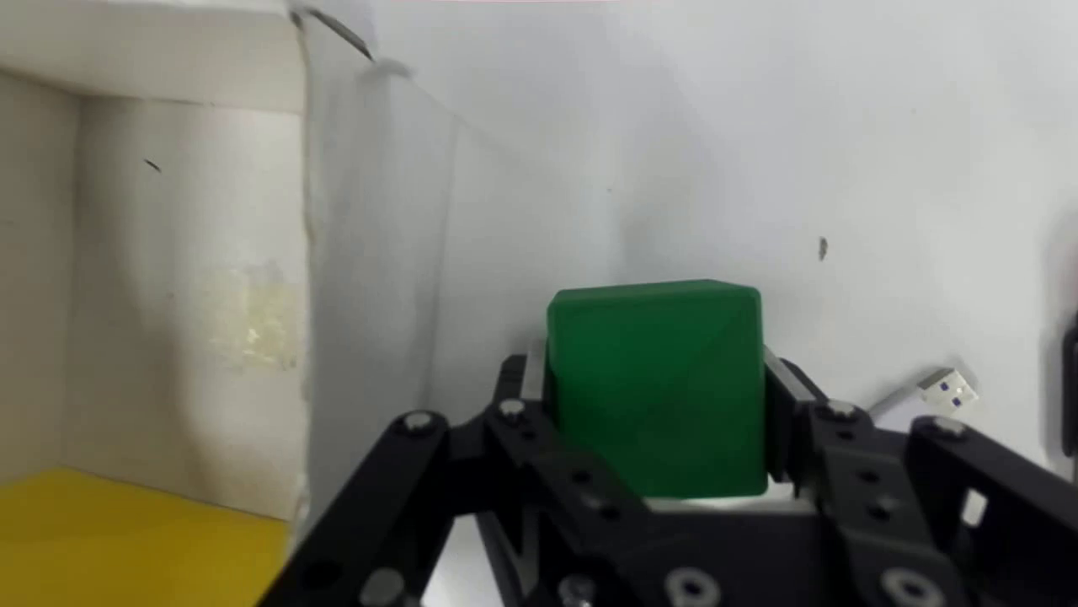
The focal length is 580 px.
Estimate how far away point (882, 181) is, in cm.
19.4
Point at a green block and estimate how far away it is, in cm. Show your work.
Location: (653, 344)
Edge pixels: (558, 395), (763, 386)
Apparent size = sqrt((763 - 558)^2 + (395 - 386)^2) = 205 px
Real size: about 5.1 cm
Depth = focal length * real size / apparent size = 580 * 5.1 / 205 = 14.4 cm
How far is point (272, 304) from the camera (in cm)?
24.0
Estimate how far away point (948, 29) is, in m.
0.187
